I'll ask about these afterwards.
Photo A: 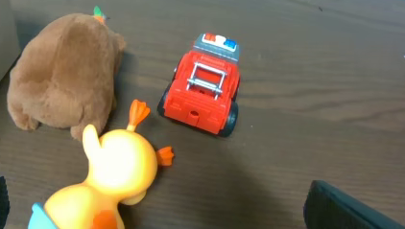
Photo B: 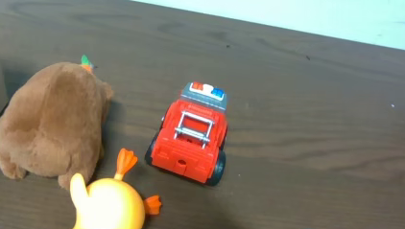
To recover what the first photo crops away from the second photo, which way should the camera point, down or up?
up
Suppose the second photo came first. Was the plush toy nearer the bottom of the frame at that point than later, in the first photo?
yes
